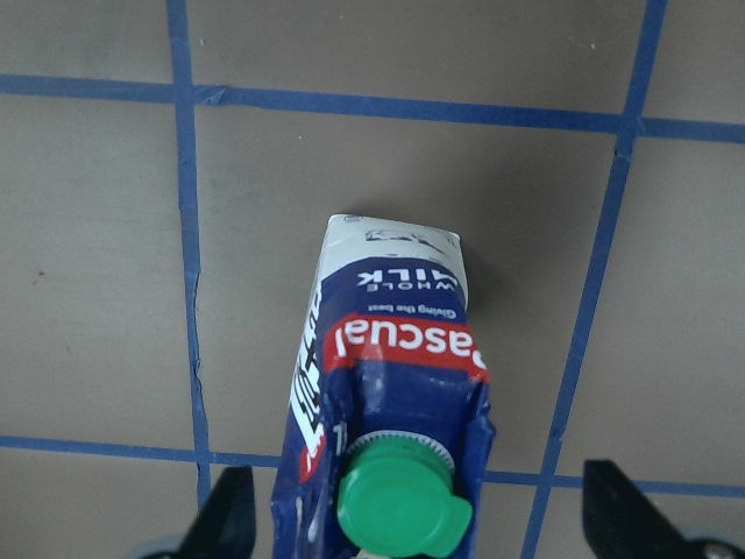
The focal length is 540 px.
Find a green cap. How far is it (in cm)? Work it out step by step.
Pixel: (399, 509)
Endpoints: (339, 497), (456, 497)
Apparent span = 456 - 339 = 117 px
Real span ≈ 3.0 cm
Distance = focal length × real span / apparent span = 540 × 3.0 / 117 = 13.8 cm
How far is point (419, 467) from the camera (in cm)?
13.7
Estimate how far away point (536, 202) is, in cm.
29.9
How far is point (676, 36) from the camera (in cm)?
26.6
